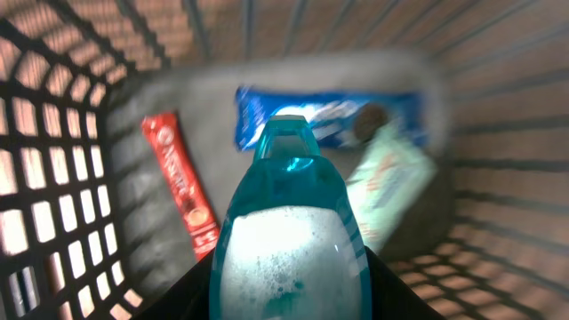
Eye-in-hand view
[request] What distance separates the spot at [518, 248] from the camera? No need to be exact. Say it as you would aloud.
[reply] twenty-six centimetres
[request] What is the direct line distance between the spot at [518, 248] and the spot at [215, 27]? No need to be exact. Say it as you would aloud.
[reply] thirty-two centimetres
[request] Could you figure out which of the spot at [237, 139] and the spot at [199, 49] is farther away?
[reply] the spot at [237, 139]
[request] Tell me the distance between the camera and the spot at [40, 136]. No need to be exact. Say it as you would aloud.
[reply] nineteen centimetres
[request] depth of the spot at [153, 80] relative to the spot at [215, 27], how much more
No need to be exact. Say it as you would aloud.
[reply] seven centimetres
